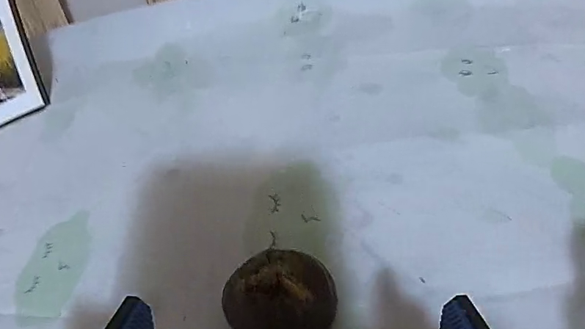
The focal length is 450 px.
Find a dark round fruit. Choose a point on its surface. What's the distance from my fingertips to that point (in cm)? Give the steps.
Where the fingertips would meet: pixel (296, 310), depth ~ 12.9 cm
Dark round fruit: pixel (279, 302), depth ~ 14.8 cm
Forward = object depth - fingertip depth = 14.8 - 12.9 = 1.9 cm
Right of the fingertips ~ -0.6 cm
Down from the fingertips ~ 0.2 cm
Distance = sqrt(forward**2 + right**2 + down**2) = sqrt(1.9**2 + (-0.6)**2 + 0.2**2) = 2.0 cm
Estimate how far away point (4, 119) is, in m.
0.32
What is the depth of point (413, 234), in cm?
18.6
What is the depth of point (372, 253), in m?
0.18
